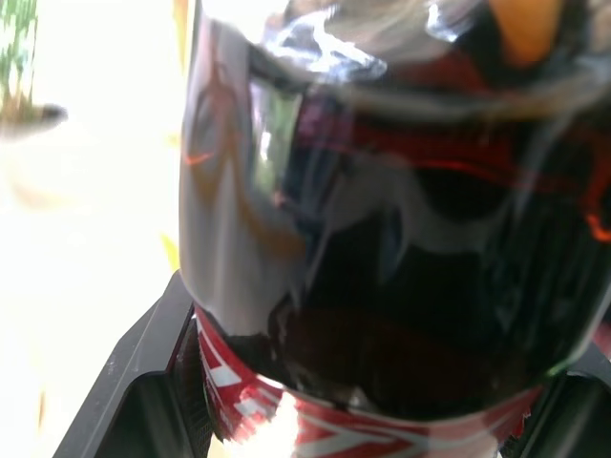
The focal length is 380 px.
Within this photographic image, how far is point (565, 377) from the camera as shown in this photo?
60 mm

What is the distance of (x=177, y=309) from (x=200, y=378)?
1.4 centimetres

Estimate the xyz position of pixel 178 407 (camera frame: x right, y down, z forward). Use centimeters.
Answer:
(-2.2, 3.0, 6.4)

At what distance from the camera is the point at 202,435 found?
0.226ft

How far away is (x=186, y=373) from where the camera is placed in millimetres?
63

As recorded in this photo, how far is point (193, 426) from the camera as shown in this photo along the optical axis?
0.065m

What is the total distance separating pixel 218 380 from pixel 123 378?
1.6 cm

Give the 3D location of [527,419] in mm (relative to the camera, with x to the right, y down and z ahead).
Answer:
(38, 33, 64)

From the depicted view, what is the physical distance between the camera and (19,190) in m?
0.391

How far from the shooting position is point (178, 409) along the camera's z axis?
0.064 metres

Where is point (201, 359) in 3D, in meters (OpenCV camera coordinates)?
(-0.016, 0.021, 0.060)

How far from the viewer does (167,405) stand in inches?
2.50

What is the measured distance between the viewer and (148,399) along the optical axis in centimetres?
6.2

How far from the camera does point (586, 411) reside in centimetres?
6.0

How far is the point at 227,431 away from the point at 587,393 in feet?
0.187

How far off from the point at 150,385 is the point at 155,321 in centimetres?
1.3
